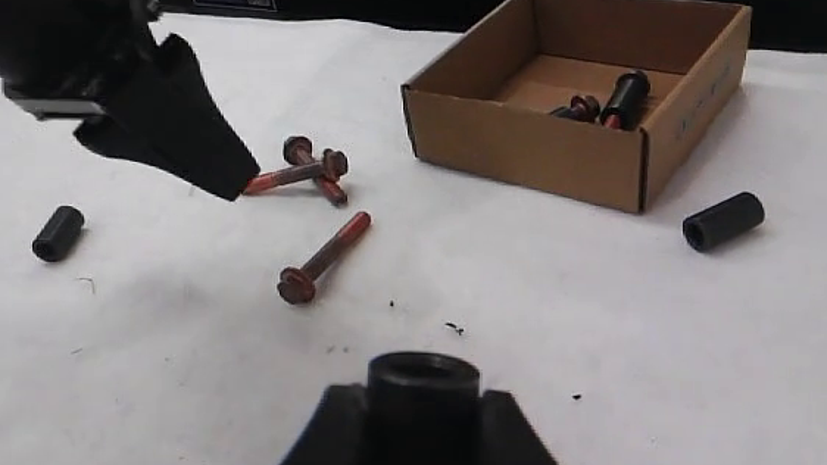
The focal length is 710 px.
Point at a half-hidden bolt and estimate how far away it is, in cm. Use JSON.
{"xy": [296, 284], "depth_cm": 35.2}
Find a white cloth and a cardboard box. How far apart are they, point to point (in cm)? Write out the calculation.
White cloth: pixel (119, 409), depth ≈ 32.7 cm
Cardboard box: pixel (554, 44), depth ≈ 51.6 cm
Gap in the image plane ≈ 32.0 cm
Depth gap = 51.6 − 32.7 = 18.9 cm
Total distance = √(gap in the image plane² + depth gap²) = √(32.0² + 18.9²) = 37.2 cm
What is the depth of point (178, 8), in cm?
80.9
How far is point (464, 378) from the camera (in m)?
0.110
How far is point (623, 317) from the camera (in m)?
0.320
